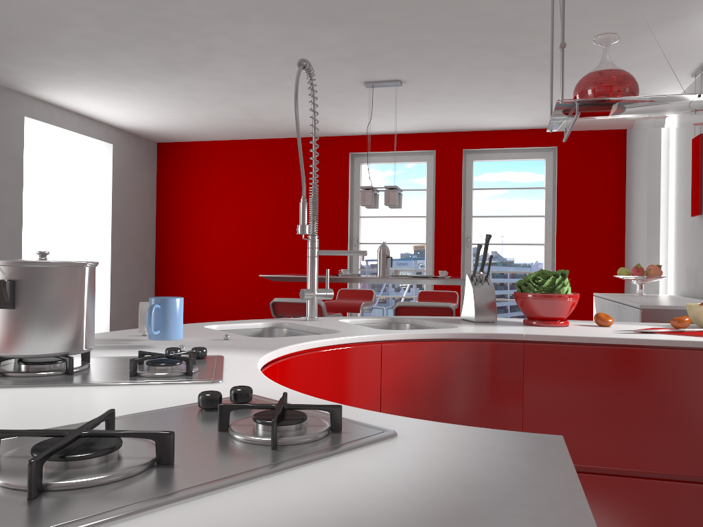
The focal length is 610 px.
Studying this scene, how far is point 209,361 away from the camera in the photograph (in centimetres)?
123

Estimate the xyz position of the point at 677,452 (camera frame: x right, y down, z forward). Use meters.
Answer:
(0.96, 0.56, 1.79)

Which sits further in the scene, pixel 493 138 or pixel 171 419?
pixel 493 138

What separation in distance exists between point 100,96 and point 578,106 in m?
4.80

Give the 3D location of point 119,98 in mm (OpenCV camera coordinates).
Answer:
(-2143, -1527, 5631)

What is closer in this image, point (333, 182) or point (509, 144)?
point (509, 144)

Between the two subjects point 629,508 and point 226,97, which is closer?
point 629,508

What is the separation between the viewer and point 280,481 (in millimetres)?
569

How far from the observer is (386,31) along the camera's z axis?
394 cm

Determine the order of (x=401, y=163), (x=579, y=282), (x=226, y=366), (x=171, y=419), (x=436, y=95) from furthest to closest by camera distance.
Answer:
(x=401, y=163) > (x=579, y=282) > (x=436, y=95) > (x=226, y=366) > (x=171, y=419)

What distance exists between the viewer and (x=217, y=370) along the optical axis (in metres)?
1.12

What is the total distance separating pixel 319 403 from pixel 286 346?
25.0 inches

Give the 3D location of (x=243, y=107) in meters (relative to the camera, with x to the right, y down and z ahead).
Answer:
(-1.05, -1.51, 5.88)

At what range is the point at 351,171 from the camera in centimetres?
721

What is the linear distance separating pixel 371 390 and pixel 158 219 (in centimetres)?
643

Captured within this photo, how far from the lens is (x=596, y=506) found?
1.84 metres

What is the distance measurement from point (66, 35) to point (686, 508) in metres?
4.32

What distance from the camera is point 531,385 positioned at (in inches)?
74.2

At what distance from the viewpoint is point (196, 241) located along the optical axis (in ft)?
24.7

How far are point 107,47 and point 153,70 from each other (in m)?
0.53

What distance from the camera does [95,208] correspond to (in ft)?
22.4

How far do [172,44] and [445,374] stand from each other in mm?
3345

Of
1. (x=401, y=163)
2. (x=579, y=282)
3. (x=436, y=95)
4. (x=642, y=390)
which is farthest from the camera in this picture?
(x=401, y=163)
